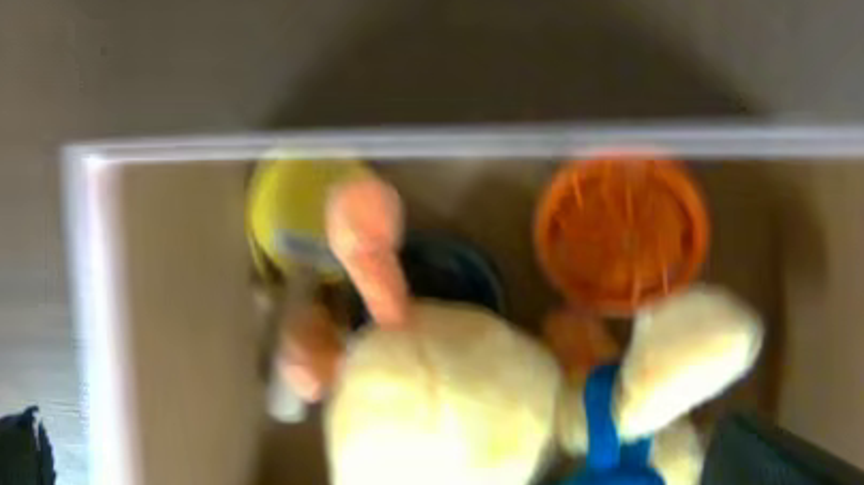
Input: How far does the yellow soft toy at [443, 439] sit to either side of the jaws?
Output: 16mm to the right
